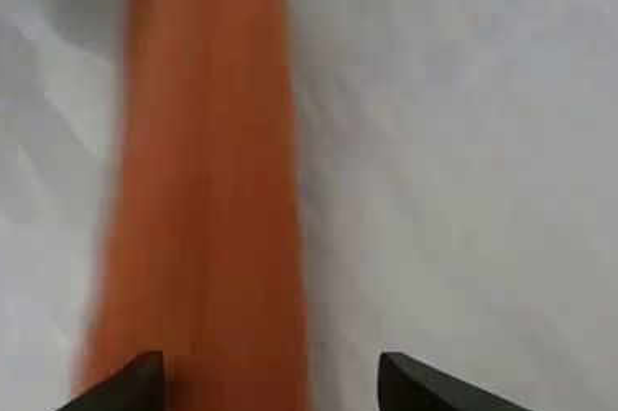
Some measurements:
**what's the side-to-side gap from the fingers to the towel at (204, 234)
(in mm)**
Should be 19 millimetres to the left.

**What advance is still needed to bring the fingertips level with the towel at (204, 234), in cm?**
About 5.6 centimetres.

